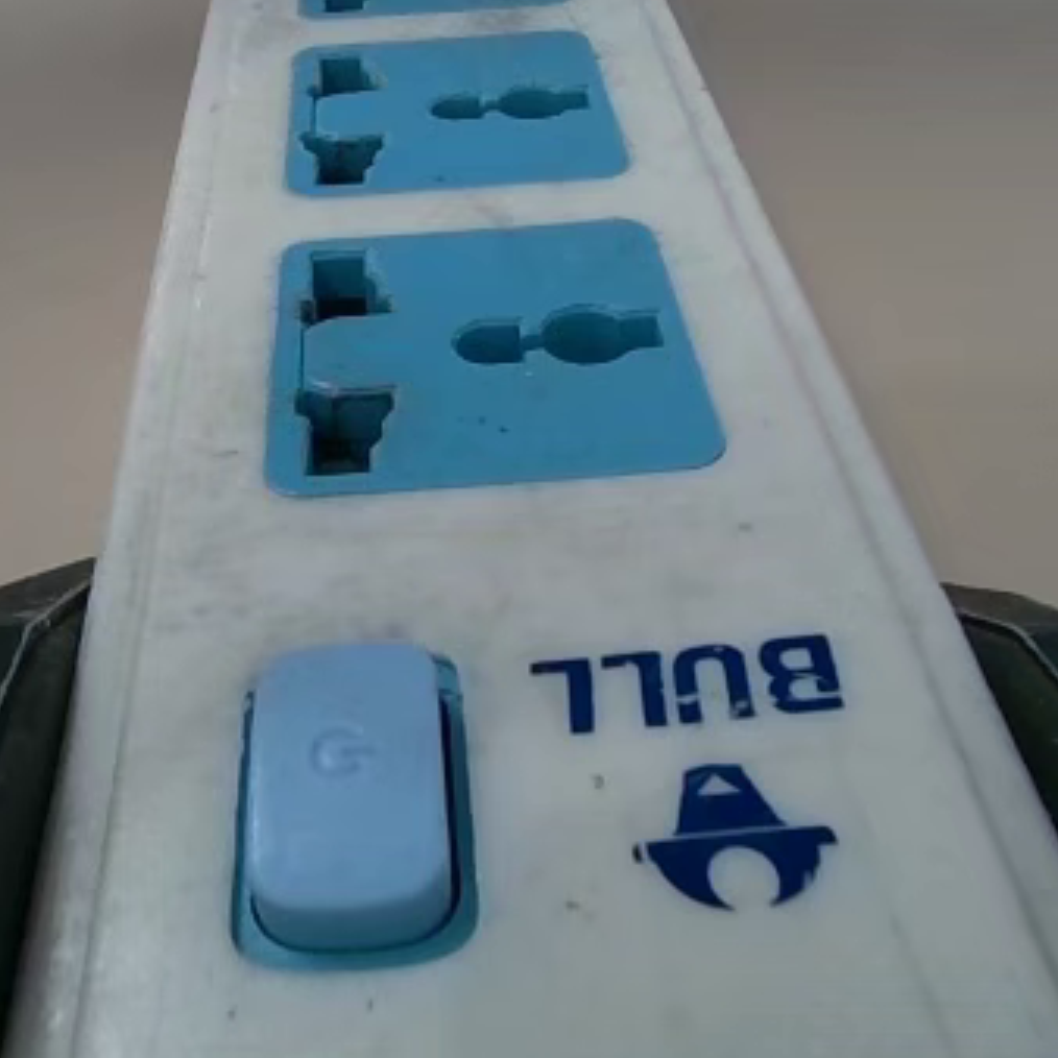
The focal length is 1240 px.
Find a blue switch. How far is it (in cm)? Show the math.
Location: (342, 796)
Endpoints: (355, 646), (355, 965)
Size in the image = 965 - 646 = 319 px
Actual size: about 1.7 cm
Depth = focal length * actual size / size in the image = 1240 * 1.7 / 319 = 6.6 cm
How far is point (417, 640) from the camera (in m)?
0.075
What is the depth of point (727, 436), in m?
0.087
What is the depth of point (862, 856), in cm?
6.4
